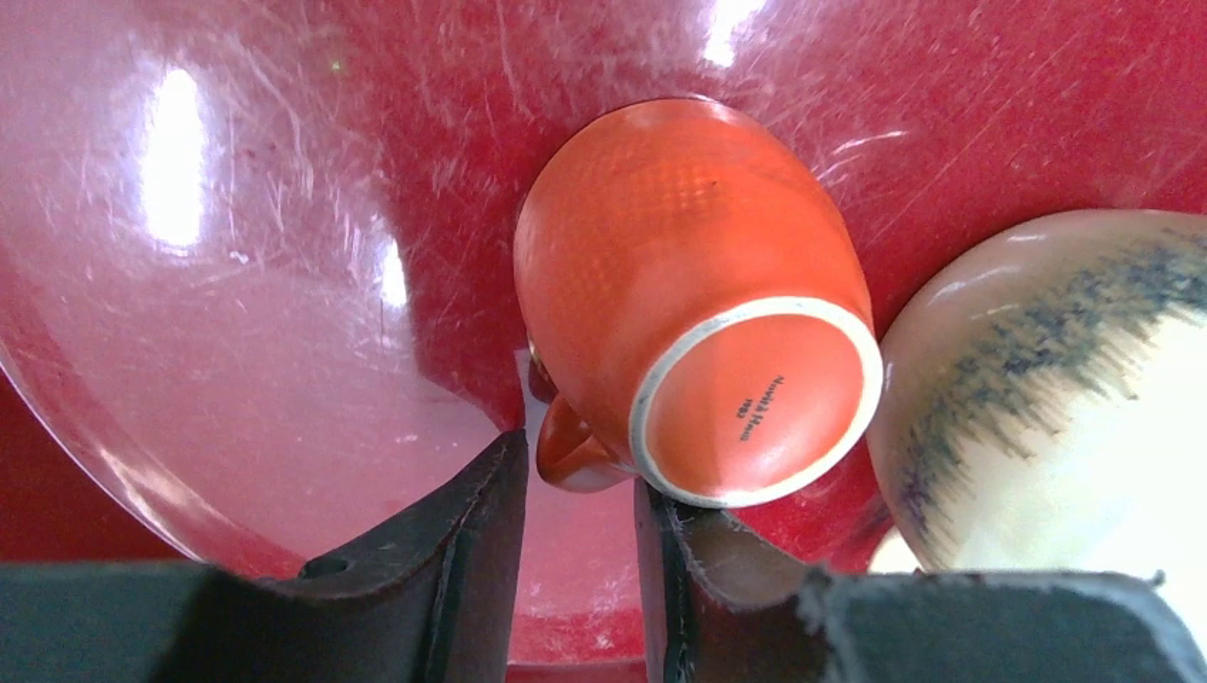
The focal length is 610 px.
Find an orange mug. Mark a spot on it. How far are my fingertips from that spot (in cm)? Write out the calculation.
Where the fingertips would meet: at (579, 447), depth ~ 14.8 cm
Orange mug: at (693, 285), depth ~ 8.3 cm
Ahead = object depth - fingertip depth = 8.3 - 14.8 = -6.5 cm
Right of the fingertips ~ 1.9 cm
Down from the fingertips ~ -3.3 cm
Total distance = sqrt(ahead**2 + right**2 + down**2) = sqrt((-6.5)**2 + 1.9**2 + (-3.3)**2) = 7.5 cm
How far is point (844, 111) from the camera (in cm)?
12.3
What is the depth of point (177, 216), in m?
0.112
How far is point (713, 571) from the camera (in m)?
0.071
